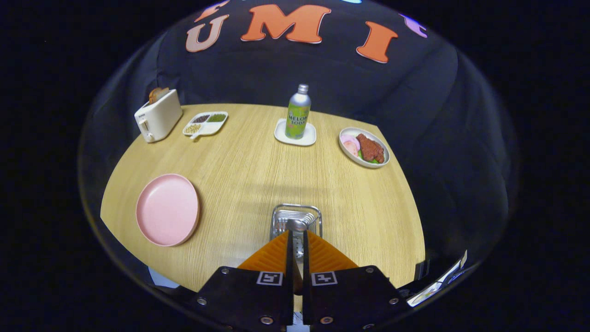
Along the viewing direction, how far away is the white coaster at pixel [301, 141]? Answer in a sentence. Its depth is about 47.6 cm.
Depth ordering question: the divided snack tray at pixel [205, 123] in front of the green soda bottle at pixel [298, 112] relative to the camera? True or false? false
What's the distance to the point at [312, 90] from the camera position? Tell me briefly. Estimated at 59.1 cm.
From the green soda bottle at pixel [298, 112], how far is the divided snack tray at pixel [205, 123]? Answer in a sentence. The distance is about 35.2 cm.
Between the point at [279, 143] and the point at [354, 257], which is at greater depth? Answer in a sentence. It's the point at [279, 143].
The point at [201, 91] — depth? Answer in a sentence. It's 60.2 cm away.
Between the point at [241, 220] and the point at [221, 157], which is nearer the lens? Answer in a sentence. The point at [241, 220] is the nearer one.
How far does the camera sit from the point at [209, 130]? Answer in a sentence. That's 44.2 cm.
